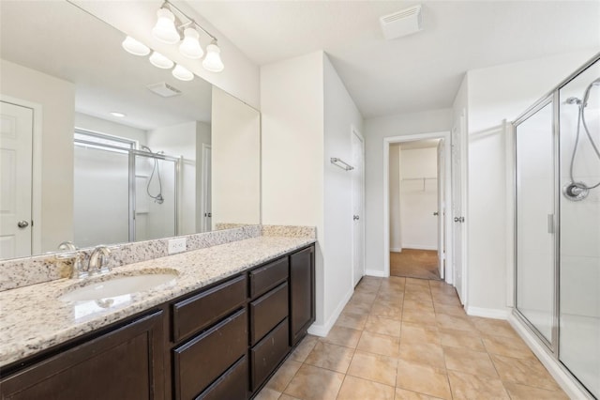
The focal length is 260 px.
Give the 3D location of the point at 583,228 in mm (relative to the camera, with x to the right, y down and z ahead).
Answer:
(1978, 199, 1806)

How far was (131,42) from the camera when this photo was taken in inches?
55.1

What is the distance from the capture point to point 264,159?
7.98 feet

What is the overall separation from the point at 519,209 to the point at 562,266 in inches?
28.5

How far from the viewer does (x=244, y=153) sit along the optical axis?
231 centimetres

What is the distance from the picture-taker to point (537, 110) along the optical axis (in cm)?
212

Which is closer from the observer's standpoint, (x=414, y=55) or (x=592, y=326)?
(x=592, y=326)

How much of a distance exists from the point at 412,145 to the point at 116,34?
5577 millimetres

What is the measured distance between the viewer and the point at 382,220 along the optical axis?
398 cm

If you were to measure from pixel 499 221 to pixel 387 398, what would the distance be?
202 cm

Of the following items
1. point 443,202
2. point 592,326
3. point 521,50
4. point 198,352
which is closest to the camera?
point 198,352

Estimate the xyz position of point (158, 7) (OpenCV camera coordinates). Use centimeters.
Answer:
(-83, -113, 152)

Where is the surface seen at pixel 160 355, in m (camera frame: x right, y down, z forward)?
(-0.49, 0.55, 0.92)

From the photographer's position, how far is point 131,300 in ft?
2.79

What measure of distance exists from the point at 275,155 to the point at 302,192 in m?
0.44

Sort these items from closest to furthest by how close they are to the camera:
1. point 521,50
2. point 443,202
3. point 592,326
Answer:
1. point 592,326
2. point 521,50
3. point 443,202

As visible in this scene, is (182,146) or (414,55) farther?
(414,55)

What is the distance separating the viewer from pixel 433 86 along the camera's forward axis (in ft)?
9.80

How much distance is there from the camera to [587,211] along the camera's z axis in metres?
1.80

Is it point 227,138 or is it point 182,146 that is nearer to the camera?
point 182,146

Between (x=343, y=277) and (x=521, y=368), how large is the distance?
151 centimetres

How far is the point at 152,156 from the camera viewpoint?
1547 mm

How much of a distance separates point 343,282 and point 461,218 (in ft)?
4.76
